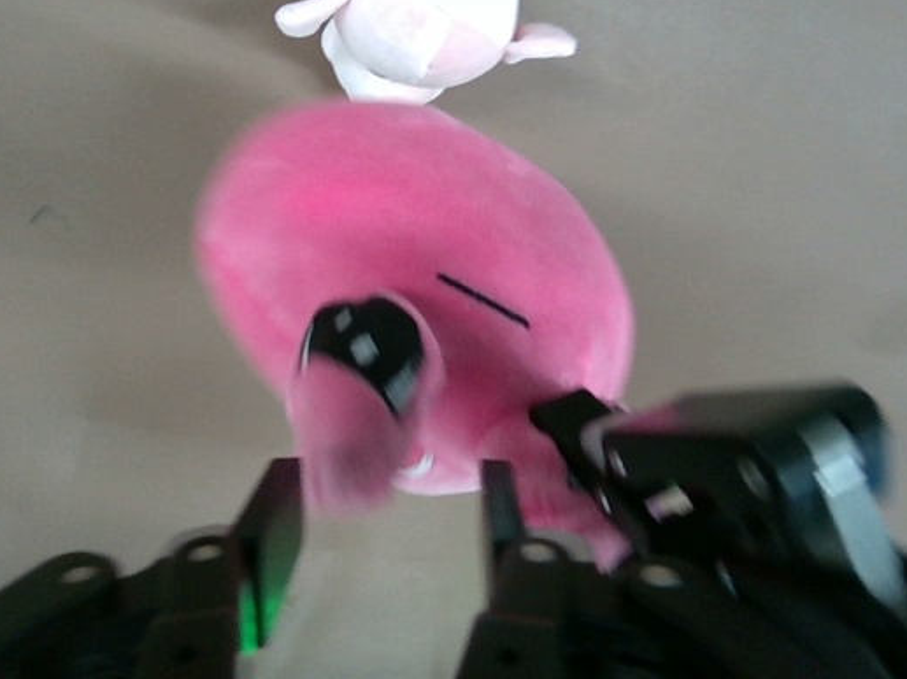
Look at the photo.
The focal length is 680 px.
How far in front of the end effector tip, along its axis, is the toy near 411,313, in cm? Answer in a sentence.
Projected onto the approach axis, the distance from the fingertips to the toy near 411,313 comes to 5.2 centimetres.
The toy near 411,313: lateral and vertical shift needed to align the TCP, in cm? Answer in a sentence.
To center the toy near 411,313 on the tool axis, the gripper moves 0.4 centimetres to the right and 4.3 centimetres up.
